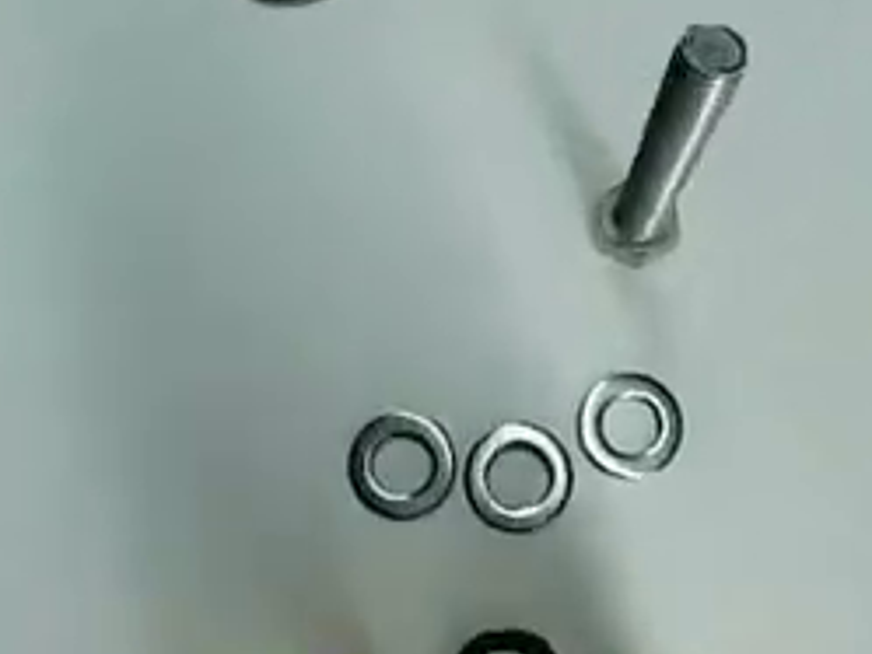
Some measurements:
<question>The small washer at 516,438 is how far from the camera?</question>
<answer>13.7 centimeters</answer>
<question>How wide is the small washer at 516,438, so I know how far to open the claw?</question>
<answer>1.9 centimeters</answer>
